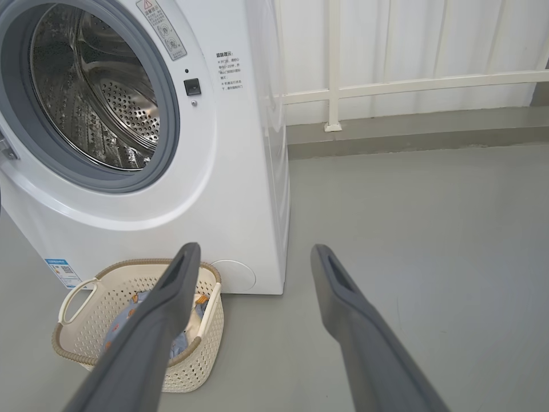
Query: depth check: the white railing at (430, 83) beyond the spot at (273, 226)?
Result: Yes
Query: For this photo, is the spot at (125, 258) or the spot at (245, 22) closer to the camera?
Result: spot at (245, 22)
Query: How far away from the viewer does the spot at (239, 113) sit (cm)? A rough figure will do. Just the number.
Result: 40
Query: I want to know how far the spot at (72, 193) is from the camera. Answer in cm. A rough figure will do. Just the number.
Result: 52
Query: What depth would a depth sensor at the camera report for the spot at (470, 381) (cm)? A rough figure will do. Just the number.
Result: 46
